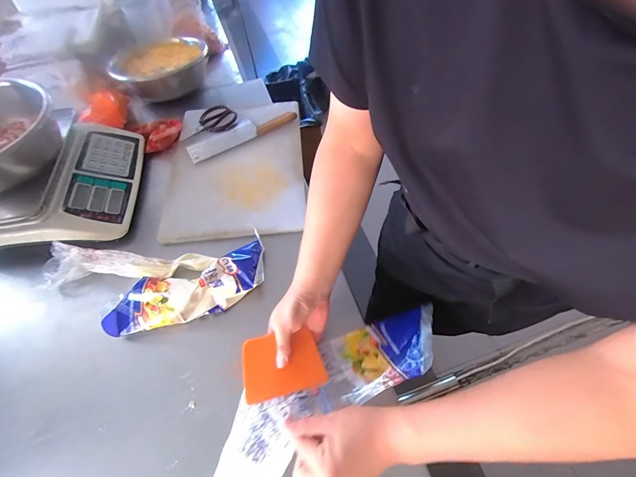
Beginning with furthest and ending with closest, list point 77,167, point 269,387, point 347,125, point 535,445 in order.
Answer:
point 77,167 > point 269,387 > point 347,125 > point 535,445

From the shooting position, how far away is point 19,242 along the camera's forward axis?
623 mm

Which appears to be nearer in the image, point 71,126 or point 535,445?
point 535,445

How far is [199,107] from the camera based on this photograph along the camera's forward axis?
90.4 centimetres

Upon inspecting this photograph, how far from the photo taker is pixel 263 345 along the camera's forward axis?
48.0cm

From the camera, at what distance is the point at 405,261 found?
668mm

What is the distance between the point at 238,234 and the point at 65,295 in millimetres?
376

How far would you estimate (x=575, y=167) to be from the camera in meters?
0.19

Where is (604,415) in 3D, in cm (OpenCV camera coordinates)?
(23.7, 14.6, 24.8)

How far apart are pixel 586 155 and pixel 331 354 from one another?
42.9 cm

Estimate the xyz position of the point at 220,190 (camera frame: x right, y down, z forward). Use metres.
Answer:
(-0.238, -0.119, 0.737)

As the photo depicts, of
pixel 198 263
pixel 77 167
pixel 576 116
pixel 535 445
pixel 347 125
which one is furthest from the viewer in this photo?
pixel 77 167

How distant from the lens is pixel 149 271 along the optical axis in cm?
61.5

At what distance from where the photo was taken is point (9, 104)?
70.6 centimetres

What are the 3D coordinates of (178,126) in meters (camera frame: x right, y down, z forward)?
(-0.393, -0.316, 0.844)

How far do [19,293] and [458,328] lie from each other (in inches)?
39.87

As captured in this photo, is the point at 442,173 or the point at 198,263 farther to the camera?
the point at 198,263

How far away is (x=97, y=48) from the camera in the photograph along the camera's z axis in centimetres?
96.8

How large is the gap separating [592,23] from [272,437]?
521 millimetres

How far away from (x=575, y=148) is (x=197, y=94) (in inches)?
40.29

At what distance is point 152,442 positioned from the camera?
0.47 meters

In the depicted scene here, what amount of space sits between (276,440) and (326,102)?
213.9cm

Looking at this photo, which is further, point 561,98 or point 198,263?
point 198,263
